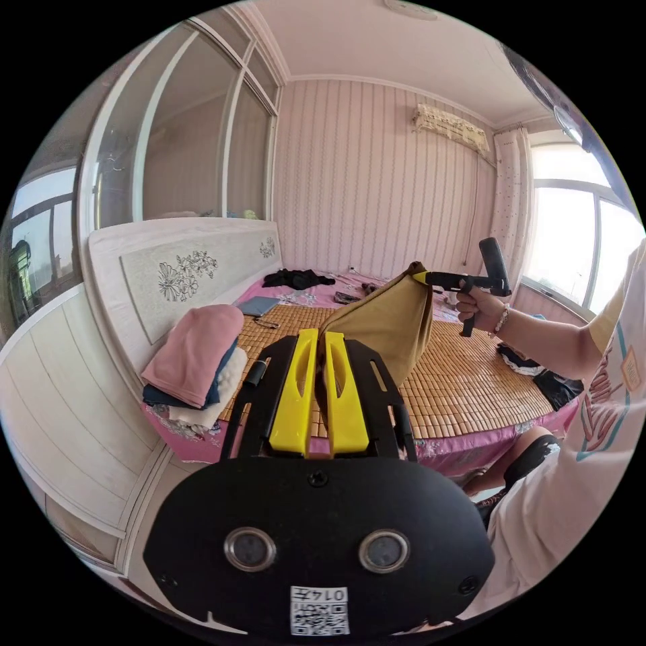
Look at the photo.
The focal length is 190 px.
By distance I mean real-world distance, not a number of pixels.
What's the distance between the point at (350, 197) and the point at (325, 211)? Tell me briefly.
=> Somewhere around 1.1 feet.
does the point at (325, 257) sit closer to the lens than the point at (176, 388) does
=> no
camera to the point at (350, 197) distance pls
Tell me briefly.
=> Close to 5.9 feet.
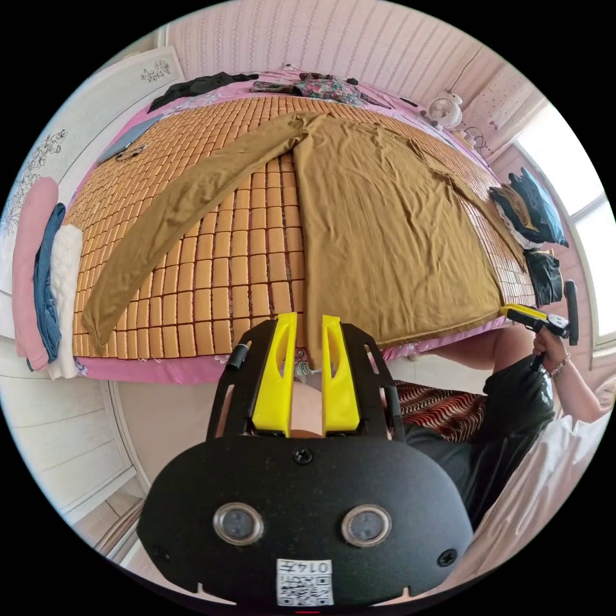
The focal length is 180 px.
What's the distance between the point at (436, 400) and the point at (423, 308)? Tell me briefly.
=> Somewhere around 1.1 feet.
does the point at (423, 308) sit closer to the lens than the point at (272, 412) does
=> no
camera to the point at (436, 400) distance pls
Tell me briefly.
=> Close to 1.3 feet.
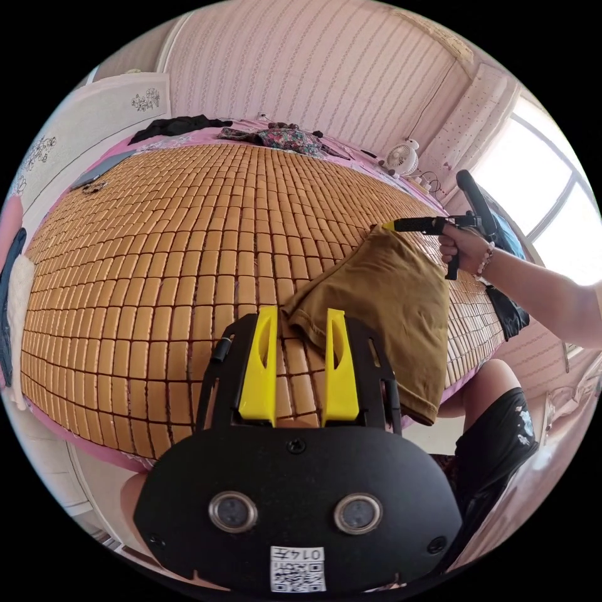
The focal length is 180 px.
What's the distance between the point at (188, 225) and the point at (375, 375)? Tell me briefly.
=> Somewhere around 1.0 feet.
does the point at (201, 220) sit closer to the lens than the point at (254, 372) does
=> no
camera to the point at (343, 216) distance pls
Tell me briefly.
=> Close to 1.2 feet.
